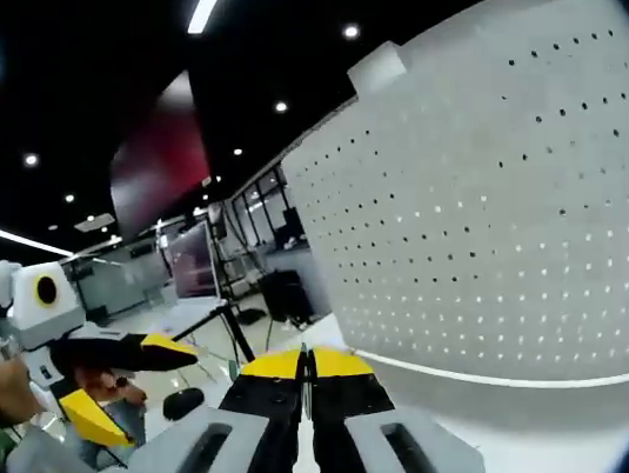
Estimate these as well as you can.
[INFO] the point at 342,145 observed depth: 0.297 metres
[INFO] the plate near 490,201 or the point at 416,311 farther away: the point at 416,311
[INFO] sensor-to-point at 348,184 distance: 0.314 metres
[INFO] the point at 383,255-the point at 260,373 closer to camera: the point at 260,373
